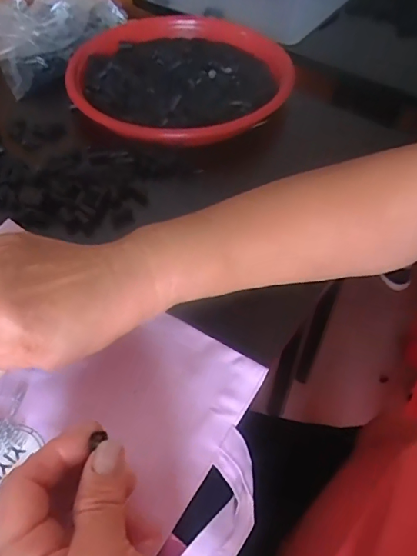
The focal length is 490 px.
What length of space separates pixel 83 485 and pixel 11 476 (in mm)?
33

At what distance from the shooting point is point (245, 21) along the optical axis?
77.2 cm

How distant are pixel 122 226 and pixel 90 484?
0.237 metres

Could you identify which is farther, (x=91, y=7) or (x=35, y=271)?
(x=91, y=7)

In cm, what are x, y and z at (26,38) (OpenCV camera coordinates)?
(-19.0, -25.0, 50.9)

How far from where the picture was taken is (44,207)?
41.0 cm

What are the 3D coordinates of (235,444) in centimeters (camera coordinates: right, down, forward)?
(1.7, 10.4, 30.3)

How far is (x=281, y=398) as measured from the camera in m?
1.153

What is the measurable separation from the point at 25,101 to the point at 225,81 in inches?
8.89

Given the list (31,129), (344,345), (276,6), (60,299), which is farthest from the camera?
(344,345)

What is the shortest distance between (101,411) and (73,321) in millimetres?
80

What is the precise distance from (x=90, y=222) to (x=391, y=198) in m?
0.239

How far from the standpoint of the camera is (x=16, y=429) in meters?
0.300

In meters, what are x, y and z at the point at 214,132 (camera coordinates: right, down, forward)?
(0.006, -0.138, 0.462)

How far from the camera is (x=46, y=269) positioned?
266 mm

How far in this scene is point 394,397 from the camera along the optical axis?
114.8 centimetres

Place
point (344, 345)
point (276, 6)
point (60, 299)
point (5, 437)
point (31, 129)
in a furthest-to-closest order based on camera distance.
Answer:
1. point (344, 345)
2. point (276, 6)
3. point (31, 129)
4. point (5, 437)
5. point (60, 299)

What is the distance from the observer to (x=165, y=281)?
28.3cm

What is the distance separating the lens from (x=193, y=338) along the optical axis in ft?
1.095

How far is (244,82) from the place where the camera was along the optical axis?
52.5 cm

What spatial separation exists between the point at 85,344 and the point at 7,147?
300 mm

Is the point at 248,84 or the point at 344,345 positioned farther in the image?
the point at 344,345

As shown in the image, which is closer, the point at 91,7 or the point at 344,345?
the point at 91,7
